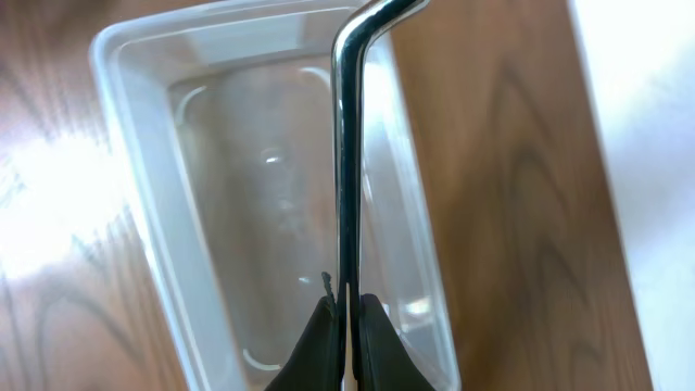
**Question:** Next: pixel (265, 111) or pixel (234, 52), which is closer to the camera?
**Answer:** pixel (234, 52)

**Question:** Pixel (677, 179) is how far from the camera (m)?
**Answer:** 0.336 metres

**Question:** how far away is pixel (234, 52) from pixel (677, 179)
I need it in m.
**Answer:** 0.421 metres

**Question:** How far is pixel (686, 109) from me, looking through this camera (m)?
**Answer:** 0.314 metres

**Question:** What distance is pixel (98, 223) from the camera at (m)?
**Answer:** 0.302 metres

